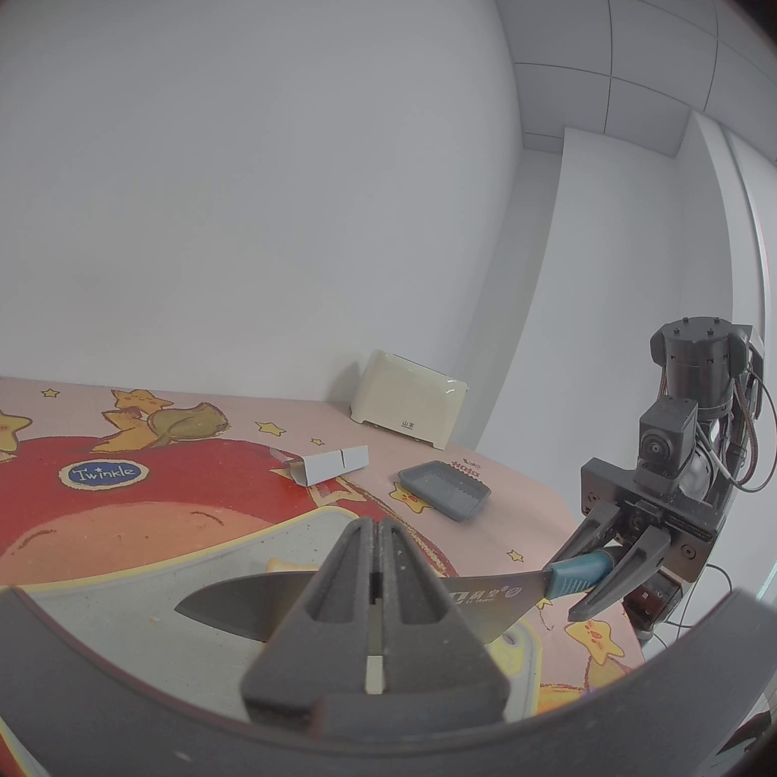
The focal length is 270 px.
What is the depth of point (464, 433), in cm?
142.9
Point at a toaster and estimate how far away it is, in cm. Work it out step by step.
Pixel: (405, 397)
Edge pixels: (360, 382), (456, 418)
Span in pixels = sqrt((456 - 360)**2 + (418 - 382)**2) = 103 px
True span ~ 23.5 cm
Distance = focal length * true span / span in pixels = 270 * 23.5 / 103 = 61.6 cm
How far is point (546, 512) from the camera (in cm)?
39.3
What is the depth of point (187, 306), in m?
0.30
